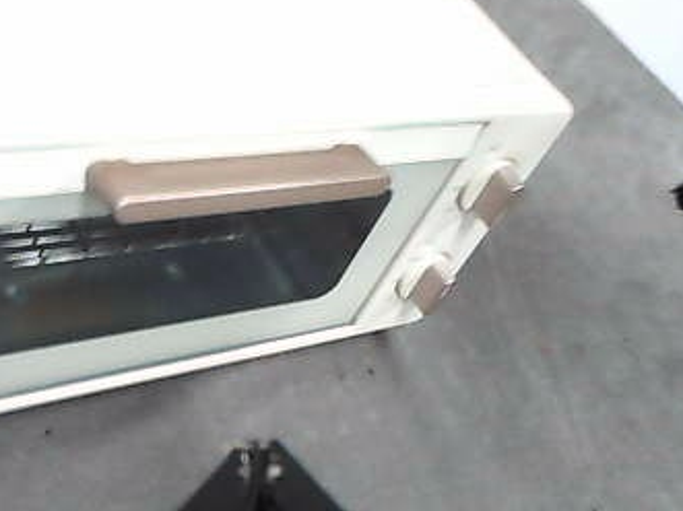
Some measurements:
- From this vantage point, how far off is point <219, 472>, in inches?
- about 4.6 inches
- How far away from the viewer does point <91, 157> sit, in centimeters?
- about 34.3 centimeters
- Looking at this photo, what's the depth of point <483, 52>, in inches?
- about 20.0 inches
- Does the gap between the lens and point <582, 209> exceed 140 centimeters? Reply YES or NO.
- NO
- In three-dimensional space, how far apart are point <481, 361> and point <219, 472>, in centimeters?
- about 55.0 centimeters
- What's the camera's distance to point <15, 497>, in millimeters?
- about 441 millimeters
